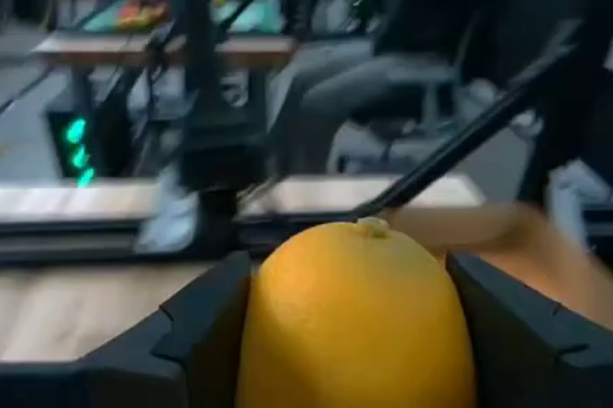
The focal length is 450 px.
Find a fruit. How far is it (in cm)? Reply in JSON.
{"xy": [356, 371], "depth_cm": 7.9}
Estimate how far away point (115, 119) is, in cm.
191.5
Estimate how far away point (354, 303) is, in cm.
8.4
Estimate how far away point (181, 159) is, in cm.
41.8
